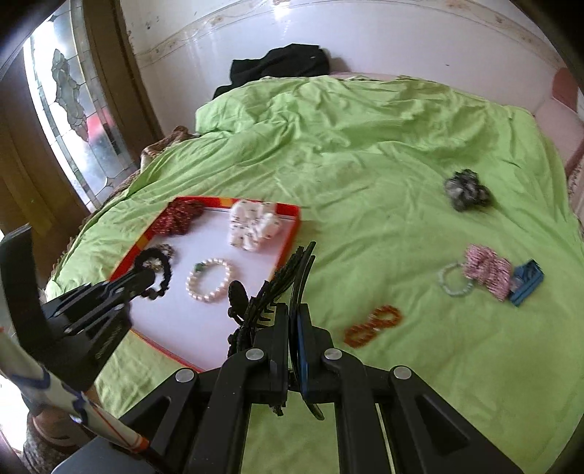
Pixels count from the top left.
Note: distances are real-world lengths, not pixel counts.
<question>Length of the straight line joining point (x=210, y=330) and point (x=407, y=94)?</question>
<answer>0.591 m.</answer>
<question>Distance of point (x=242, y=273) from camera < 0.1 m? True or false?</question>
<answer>False.</answer>
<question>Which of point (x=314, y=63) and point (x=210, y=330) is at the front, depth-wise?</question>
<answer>Point (x=210, y=330).</answer>
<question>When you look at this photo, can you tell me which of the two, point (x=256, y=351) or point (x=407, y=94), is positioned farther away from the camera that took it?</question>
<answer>Point (x=407, y=94).</answer>
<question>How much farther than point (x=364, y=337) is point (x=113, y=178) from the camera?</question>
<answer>0.611 m.</answer>
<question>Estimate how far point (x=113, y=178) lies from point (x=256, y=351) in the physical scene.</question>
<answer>1.227 m.</answer>
